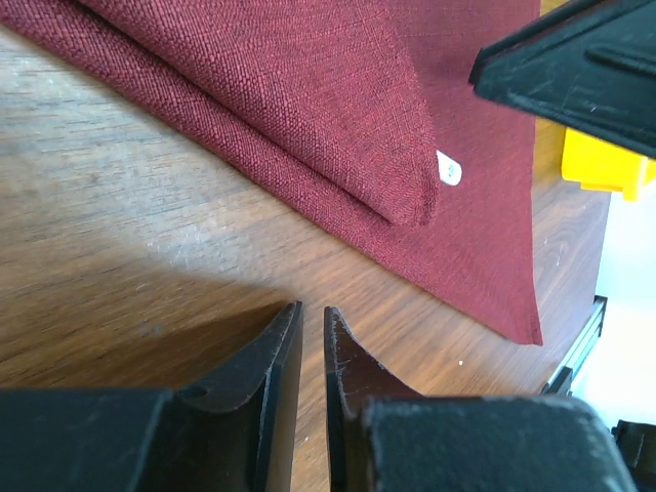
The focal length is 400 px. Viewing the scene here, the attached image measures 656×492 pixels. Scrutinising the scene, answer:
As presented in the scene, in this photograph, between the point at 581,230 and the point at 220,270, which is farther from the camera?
the point at 581,230

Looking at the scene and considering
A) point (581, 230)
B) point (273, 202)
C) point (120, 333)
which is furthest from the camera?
point (581, 230)

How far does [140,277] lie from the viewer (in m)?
0.108

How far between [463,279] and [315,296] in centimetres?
11.8

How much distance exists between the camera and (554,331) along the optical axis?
466 mm

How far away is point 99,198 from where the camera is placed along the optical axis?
0.097 meters

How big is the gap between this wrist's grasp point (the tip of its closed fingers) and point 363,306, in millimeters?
42

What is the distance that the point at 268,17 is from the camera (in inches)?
4.22

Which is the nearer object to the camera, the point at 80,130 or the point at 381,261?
the point at 80,130

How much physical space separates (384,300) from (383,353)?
0.096 ft

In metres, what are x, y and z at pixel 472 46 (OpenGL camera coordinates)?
(0.072, 0.106, -0.207)

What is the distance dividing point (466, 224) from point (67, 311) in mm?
207

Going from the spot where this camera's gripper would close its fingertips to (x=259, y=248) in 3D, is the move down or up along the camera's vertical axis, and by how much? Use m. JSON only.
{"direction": "up", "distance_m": 0.025}

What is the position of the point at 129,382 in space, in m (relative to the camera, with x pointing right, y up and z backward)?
(-0.058, -0.038, -0.112)

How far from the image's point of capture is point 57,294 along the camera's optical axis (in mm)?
95

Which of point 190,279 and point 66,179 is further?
point 190,279

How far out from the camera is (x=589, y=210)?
1.572ft

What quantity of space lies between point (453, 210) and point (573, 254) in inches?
12.52

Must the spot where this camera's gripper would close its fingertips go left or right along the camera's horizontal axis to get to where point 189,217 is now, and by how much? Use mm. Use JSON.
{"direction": "left", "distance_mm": 34}

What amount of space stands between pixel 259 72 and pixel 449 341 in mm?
213

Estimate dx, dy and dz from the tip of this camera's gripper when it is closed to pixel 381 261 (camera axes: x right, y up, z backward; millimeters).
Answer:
(29, 19, -29)

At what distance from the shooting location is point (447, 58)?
0.194 m

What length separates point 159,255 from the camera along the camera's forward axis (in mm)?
111

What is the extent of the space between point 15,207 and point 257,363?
0.207 feet

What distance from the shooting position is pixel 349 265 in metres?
0.171

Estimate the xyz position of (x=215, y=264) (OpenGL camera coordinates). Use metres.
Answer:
(-0.037, -0.005, -0.124)

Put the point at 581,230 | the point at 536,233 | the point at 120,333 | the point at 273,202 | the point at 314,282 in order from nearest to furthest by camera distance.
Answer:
the point at 120,333 → the point at 273,202 → the point at 314,282 → the point at 536,233 → the point at 581,230
